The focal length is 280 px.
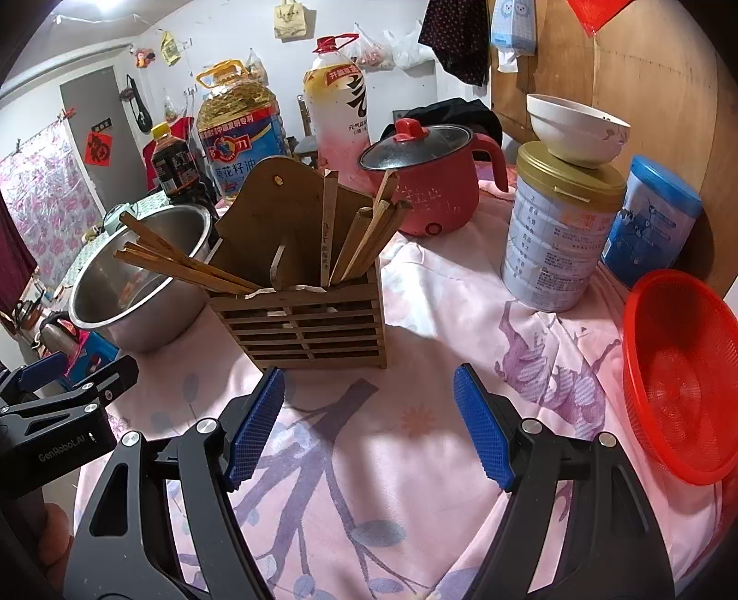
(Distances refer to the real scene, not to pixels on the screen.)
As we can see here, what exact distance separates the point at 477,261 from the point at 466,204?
0.270ft

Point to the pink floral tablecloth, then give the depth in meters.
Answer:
(415, 286), 0.352 meters

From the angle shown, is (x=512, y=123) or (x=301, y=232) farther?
(x=512, y=123)

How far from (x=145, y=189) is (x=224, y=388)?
118.26 inches

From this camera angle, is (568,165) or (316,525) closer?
(316,525)

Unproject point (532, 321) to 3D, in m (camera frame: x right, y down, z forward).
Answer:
(0.191, 0.030, 0.294)

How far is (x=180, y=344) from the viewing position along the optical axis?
1.078 ft

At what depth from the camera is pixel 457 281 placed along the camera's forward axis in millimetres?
352

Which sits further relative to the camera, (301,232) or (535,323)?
(535,323)

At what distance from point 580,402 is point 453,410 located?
0.138 metres

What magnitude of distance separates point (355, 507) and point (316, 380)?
0.443 ft

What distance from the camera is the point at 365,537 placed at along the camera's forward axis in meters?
0.169

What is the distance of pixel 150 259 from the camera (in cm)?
14.5

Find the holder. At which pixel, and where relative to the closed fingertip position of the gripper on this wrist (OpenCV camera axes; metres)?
[300,319], offset (-0.057, -0.017, 0.095)

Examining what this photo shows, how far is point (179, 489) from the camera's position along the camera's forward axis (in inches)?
7.62

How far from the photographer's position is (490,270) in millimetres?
358

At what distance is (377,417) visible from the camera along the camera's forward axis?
24.6cm

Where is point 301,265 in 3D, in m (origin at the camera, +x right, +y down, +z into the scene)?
(-0.059, -0.026, 0.238)

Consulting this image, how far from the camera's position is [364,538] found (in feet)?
0.552
